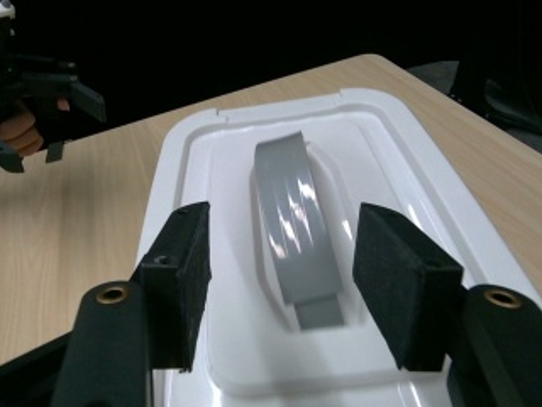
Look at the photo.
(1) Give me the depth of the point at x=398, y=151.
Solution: approx. 23.9 centimetres
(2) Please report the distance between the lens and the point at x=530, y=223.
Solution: approx. 34.2 centimetres
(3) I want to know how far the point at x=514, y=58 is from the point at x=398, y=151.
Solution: approx. 150.5 centimetres
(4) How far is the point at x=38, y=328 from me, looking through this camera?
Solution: approx. 30.6 centimetres
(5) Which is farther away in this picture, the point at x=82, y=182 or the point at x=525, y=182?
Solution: the point at x=82, y=182
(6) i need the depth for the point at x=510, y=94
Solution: approx. 148.8 centimetres
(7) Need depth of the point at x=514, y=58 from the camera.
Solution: approx. 140.6 centimetres
